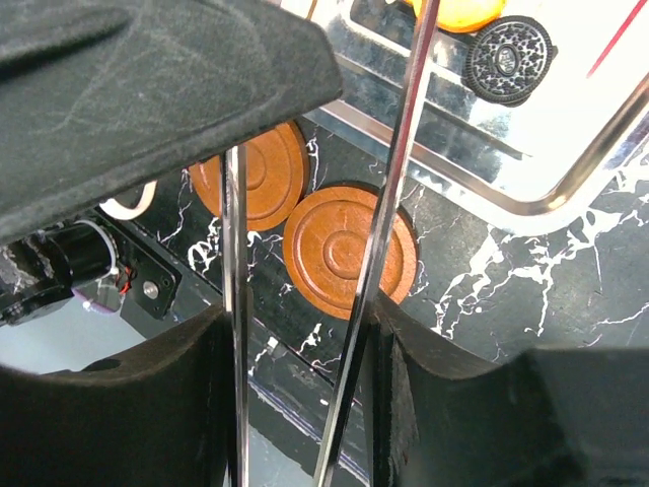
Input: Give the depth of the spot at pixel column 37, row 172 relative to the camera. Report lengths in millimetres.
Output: About 62mm from the camera.
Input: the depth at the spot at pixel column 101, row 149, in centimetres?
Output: The camera is 6.4cm from the spot at pixel column 101, row 149.
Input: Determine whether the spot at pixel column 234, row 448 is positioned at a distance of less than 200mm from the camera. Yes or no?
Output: Yes.
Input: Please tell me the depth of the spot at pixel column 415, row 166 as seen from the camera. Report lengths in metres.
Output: Roughly 0.266m from the viewpoint.
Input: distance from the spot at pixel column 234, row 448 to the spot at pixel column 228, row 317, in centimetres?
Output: Looks like 3.9cm.
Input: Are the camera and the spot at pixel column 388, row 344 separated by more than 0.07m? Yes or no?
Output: Yes.
